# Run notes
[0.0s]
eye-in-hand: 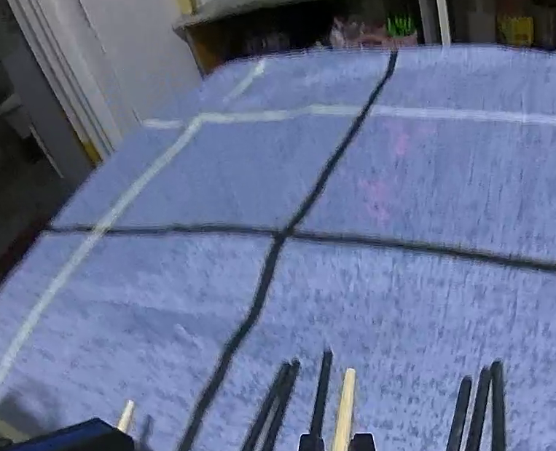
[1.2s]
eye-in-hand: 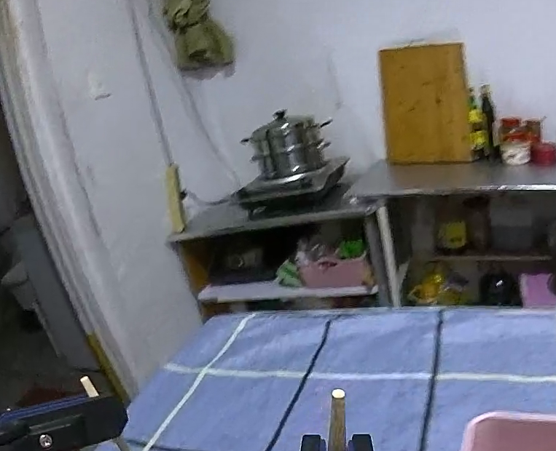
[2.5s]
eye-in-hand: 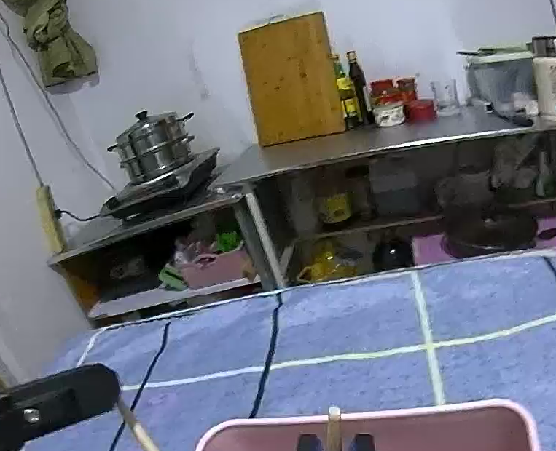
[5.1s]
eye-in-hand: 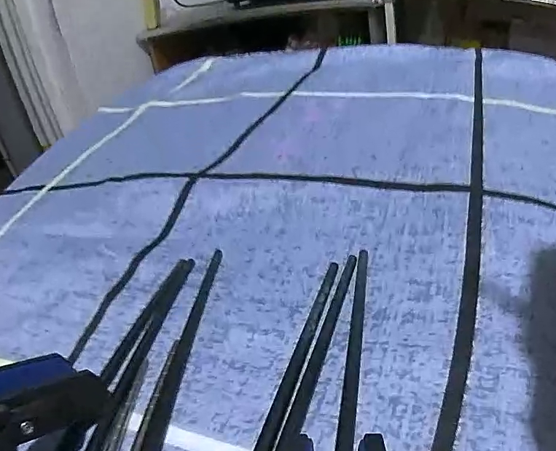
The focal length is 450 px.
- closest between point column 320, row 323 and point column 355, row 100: point column 320, row 323
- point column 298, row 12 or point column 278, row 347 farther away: point column 298, row 12
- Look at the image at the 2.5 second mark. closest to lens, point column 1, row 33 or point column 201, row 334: point column 201, row 334
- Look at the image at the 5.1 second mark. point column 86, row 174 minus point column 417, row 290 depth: 6.8 inches
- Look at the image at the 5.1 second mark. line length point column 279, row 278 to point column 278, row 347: 1.5 inches
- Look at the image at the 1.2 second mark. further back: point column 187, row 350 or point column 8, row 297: point column 8, row 297
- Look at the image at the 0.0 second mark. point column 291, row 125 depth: 13.9 inches
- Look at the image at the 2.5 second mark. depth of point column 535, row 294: 16.1 inches
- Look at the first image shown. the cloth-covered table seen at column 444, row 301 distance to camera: 7.2 inches
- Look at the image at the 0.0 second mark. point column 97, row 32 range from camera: 40.9 inches
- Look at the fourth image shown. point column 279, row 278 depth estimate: 7.7 inches
